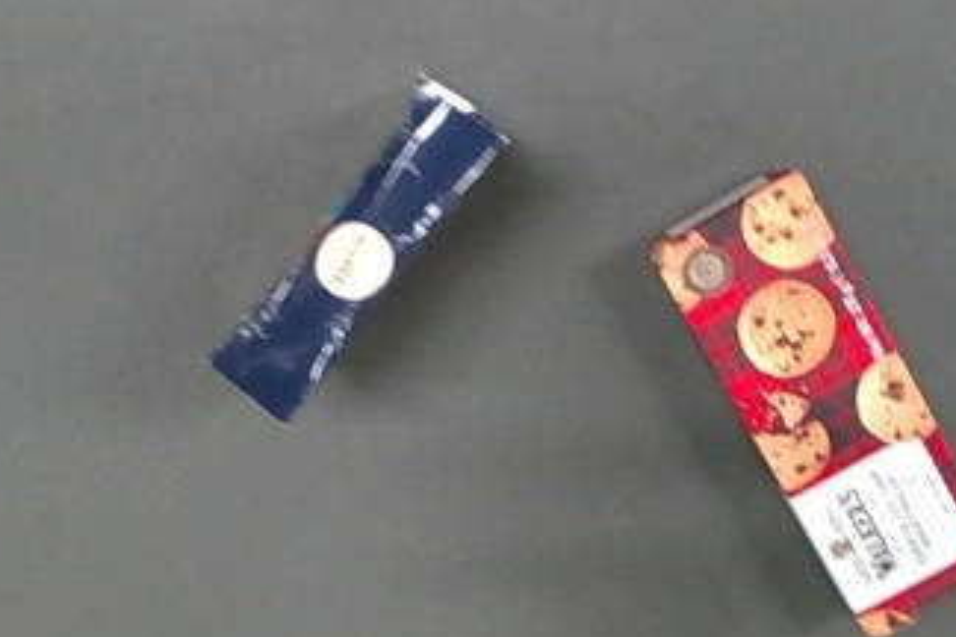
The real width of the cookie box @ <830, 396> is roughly 7.9 centimeters.
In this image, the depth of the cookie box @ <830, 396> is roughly 52.1 centimeters.
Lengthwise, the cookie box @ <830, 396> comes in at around 21.3 centimeters.
